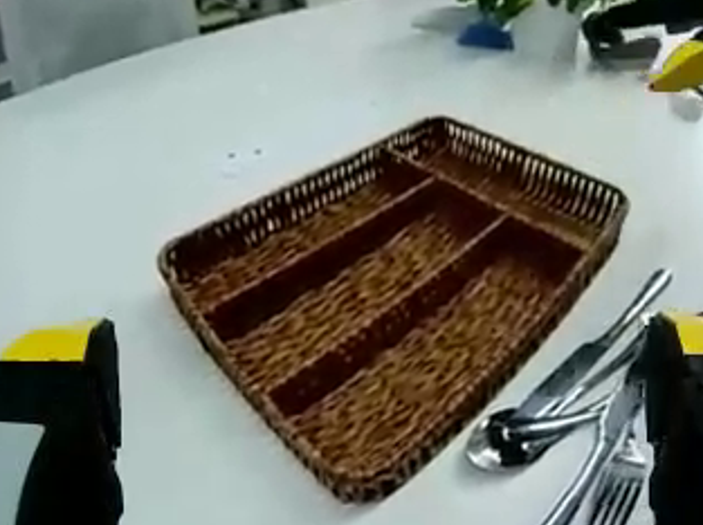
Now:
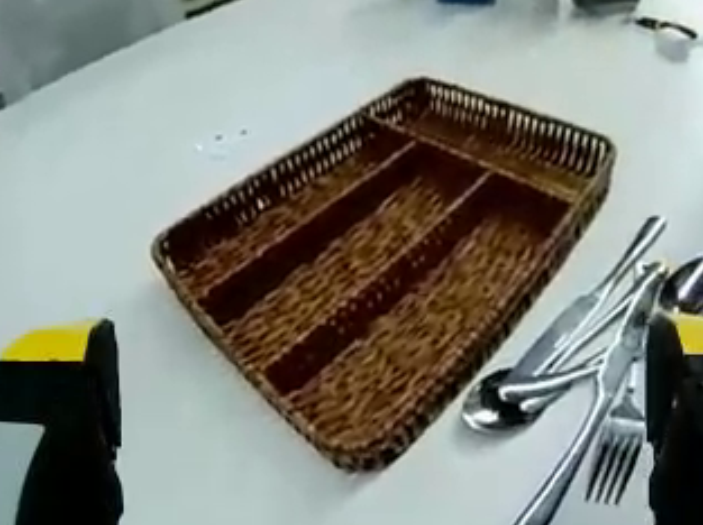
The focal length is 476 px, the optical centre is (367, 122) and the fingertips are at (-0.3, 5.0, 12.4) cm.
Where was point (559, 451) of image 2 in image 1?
[558, 492]
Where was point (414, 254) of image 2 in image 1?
[426, 290]
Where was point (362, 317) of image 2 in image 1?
[370, 347]
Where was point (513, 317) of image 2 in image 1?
[520, 359]
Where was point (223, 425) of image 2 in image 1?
[223, 440]
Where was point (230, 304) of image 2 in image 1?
[234, 322]
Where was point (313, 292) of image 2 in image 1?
[319, 319]
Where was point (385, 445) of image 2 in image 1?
[389, 476]
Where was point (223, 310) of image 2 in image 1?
[227, 328]
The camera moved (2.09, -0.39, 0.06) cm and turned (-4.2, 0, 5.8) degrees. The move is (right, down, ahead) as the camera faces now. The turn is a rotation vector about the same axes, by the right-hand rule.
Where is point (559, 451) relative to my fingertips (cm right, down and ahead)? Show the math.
In image 1: (558, 492)
Lens distortion: too large to triangulate
Estimated depth: about 22.2 cm
Right of the camera: about 11.7 cm
Down from the camera: about 20.1 cm
Offset = (right, down, depth) - fingertips = (11.7, 20.1, 22.2) - (-0.3, 5.0, 12.4) = (12.0, 15.1, 9.8) cm
Is that point where the fingertips would close? no
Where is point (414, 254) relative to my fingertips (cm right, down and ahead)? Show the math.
In image 1: (426, 290)
Lens distortion: too large to triangulate
Estimated depth: about 34.7 cm
Right of the camera: about 3.6 cm
Down from the camera: about 9.9 cm
Offset = (right, down, depth) - fingertips = (3.6, 9.9, 34.7) - (-0.3, 5.0, 12.4) = (3.9, 4.9, 22.3) cm
Is that point where the fingertips would close? no
